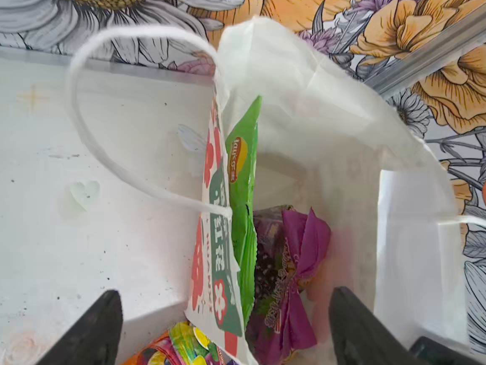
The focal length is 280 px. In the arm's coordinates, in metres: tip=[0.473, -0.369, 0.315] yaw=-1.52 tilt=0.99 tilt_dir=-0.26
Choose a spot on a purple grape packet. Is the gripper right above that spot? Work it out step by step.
Purple grape packet: at (301, 253)
Where the gripper would land: (117, 298)
Gap right in the picture ~ 0.131 m
Gap up in the picture ~ 0.034 m
Picture right, in the arm's axes = (cos(yaw), sin(yaw)) = (cos(-1.52), sin(-1.52)) = (0.051, -0.999)
Picture up, in the arm's axes = (-sin(yaw), cos(yaw)) = (0.999, 0.051)
Move = gap right * picture right + gap up * picture up = 0.131 * (0.051, -0.999) + 0.034 * (0.999, 0.051) = (0.041, -0.129) m
Goal = tip + move = (0.473, -0.369) + (0.041, -0.129) = (0.514, -0.498) m
Length of the move = sqrt(0.041**2 + (-0.129)**2) = 0.135 m
Lined up (within 0.02 m)? 0.135 >= 0.02, so no
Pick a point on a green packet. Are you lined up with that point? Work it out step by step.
Green packet: at (237, 151)
Where the gripper would land: (117, 298)
Gap right in the picture ~ 0.034 m
Gap up in the picture ~ 0.083 m
Picture right, in the arm's axes = (cos(yaw), sin(yaw)) = (cos(-1.52), sin(-1.52)) = (0.051, -0.999)
Picture up, in the arm's axes = (-sin(yaw), cos(yaw)) = (0.999, 0.051)
Move = gap right * picture right + gap up * picture up = 0.034 * (0.051, -0.999) + 0.083 * (0.999, 0.051) = (0.085, -0.030) m
Goal = tip + move = (0.473, -0.369) + (0.085, -0.030) = (0.558, -0.399) m
Length of the move = sqrt(0.085**2 + (-0.030)**2) = 0.090 m
Lined up (within 0.02 m)? 0.090 >= 0.02, so no
